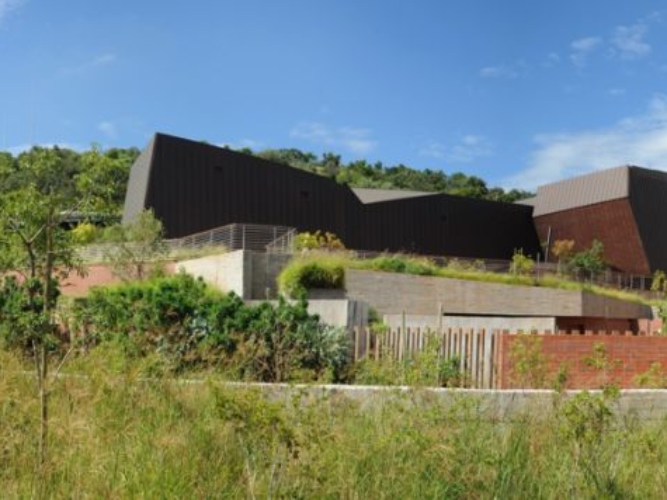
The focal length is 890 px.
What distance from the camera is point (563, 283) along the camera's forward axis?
1204 inches

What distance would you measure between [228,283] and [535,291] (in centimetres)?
974

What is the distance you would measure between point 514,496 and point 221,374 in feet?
14.3

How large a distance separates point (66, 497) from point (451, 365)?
6.76m

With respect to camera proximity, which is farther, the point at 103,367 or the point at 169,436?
the point at 103,367

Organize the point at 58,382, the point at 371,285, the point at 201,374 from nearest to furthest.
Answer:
the point at 58,382, the point at 201,374, the point at 371,285

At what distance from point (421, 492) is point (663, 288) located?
3830 cm

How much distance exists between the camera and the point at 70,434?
17.7 ft

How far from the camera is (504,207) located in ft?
156

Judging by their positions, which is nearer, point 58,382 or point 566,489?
point 566,489

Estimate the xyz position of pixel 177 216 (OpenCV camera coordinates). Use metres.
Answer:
(-5.79, -1.26, 35.86)

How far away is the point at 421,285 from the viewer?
89.8 ft

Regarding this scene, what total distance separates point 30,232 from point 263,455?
290 centimetres

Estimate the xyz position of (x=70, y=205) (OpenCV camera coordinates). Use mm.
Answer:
(-1860, -321, 6952)

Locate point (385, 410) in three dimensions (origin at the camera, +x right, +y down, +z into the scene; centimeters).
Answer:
(37, 112, 624)

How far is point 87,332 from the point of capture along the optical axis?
11.5m

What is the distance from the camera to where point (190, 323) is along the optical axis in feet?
36.2

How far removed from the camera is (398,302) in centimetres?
2700

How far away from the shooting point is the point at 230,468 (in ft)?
17.2

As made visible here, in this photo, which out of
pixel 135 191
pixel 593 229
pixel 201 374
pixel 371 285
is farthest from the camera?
pixel 593 229

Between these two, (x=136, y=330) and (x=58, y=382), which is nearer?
(x=58, y=382)

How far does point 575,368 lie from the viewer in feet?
40.7

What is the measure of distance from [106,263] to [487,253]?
22.5 metres
